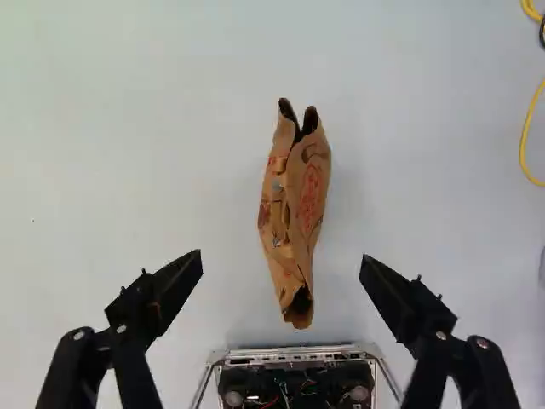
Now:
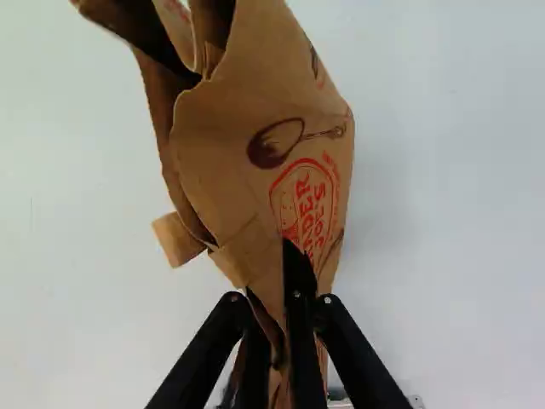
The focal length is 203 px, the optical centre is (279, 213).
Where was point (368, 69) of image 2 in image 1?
[332, 121]
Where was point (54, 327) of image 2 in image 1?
[106, 286]
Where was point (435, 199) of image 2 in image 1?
[378, 198]
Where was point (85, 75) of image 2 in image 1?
[169, 115]
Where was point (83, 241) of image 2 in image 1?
[147, 218]
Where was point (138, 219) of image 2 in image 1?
[188, 204]
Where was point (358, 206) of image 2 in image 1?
[329, 200]
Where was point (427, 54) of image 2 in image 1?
[366, 113]
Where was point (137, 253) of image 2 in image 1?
[183, 227]
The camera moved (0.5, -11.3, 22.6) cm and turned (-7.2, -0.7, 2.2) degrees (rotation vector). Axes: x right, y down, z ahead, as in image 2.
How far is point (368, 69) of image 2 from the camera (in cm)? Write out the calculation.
Match in image 1: (332, 121)
Lens distortion: small
Corrected for the turn = (332, 121) rotated by (7.2, 0.7, -2.2) degrees = (334, 86)
Disparity in x = 334 - 368 = -34 px
Pixels from centre = 334 - 279 = 55 px
Depth = (focal length × move right - pixels from centre × move ahead) / disparity = (203 × 0.5 - 55 × 22.6) / (-34) = (101.5 - 1243) / (-34) = -1141.5 / (-34) = 33.6 cm
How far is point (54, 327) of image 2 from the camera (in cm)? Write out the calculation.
Match in image 1: (106, 286)
Lens distortion: too large to triangulate
Depth ≈ 51.0 cm
